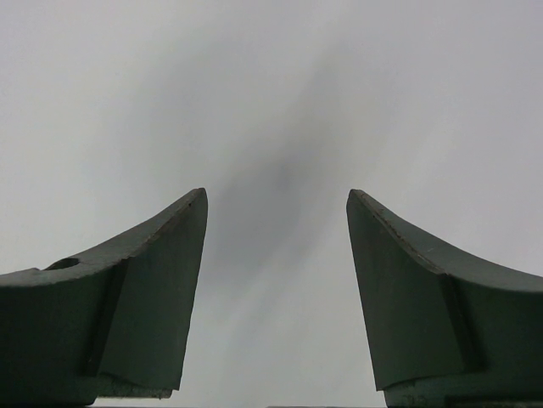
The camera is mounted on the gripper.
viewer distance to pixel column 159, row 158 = 20.5 cm
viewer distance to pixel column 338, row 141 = 22.1 cm
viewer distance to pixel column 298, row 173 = 21.7 cm
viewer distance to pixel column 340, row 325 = 21.7 cm
